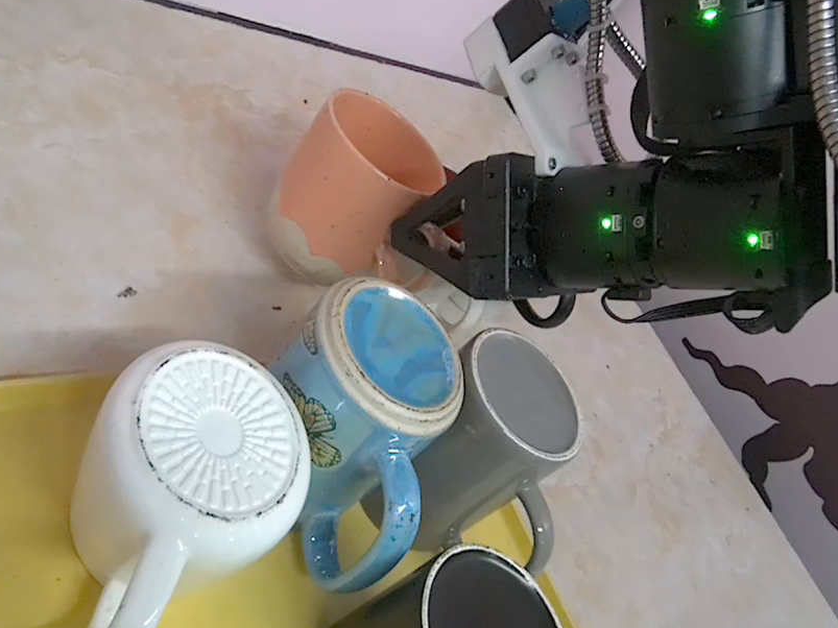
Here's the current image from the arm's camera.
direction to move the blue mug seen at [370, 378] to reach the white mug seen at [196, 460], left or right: left
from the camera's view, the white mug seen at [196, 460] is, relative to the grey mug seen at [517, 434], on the left.
